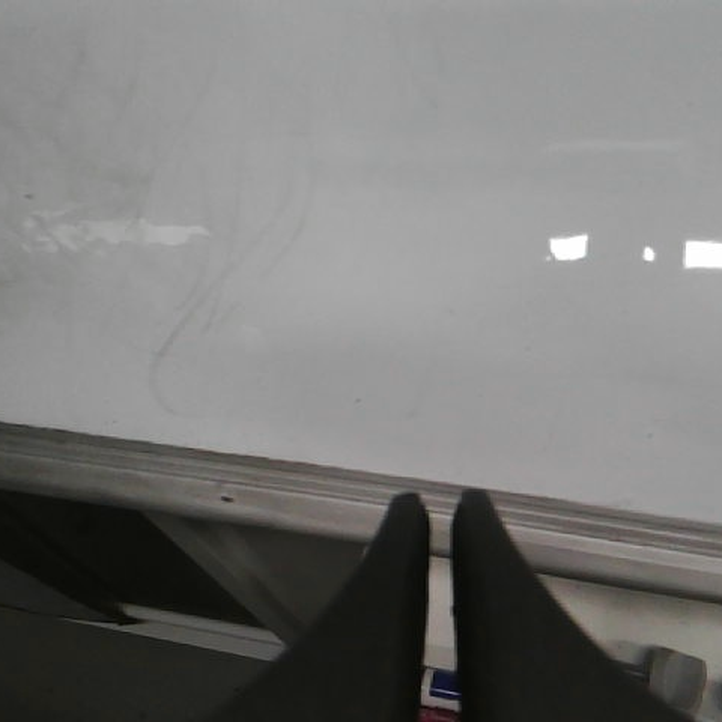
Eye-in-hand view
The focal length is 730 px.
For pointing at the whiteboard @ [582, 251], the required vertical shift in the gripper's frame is up.
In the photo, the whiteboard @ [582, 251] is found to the right of the gripper.
